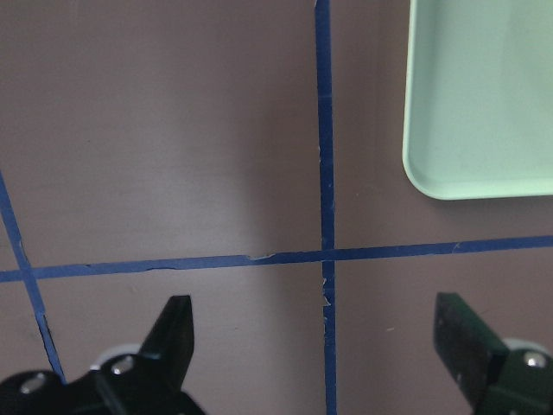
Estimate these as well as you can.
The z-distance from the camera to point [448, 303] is 5.2 in.
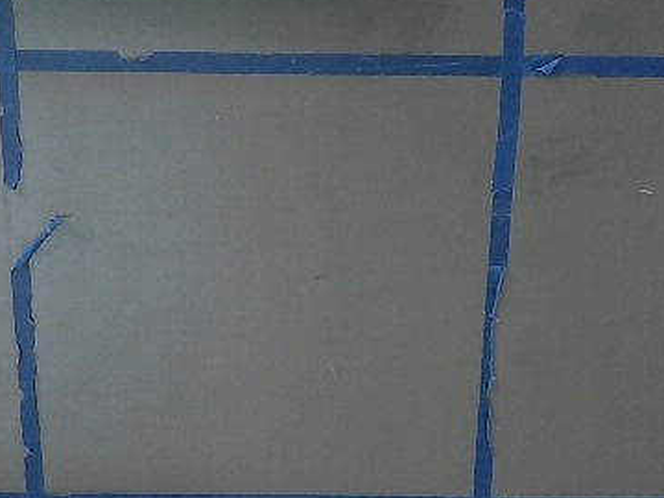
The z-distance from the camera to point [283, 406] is 18.2 in.
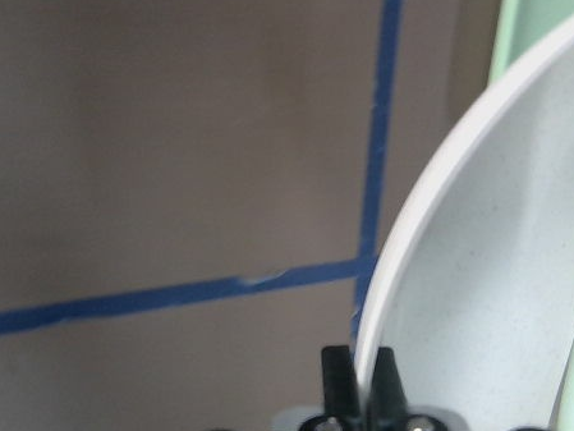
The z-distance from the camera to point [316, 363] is 11.7 in.
